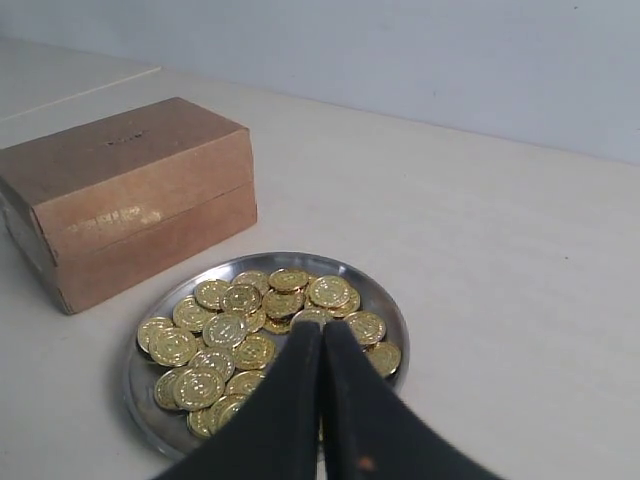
<question>How far from the camera would you say the spot at (x=325, y=227) is? Give it in m.</question>
<answer>0.485 metres.</answer>
<question>what depth is the spot at (x=400, y=256) at
Give it in m.</question>
<answer>0.440 metres.</answer>
<question>Depth check: is the spot at (x=339, y=423) in front of the spot at (x=41, y=239) from the camera's point of view? Answer yes or no.</question>
<answer>Yes.</answer>
<question>The spot at (x=112, y=319) vs the spot at (x=358, y=372): is the first one farther from the camera? Answer yes or no.</question>
<answer>Yes.</answer>
<question>Along the viewing direction, how far away is the spot at (x=578, y=194)? Give it in m.</question>
<answer>0.504 metres.</answer>
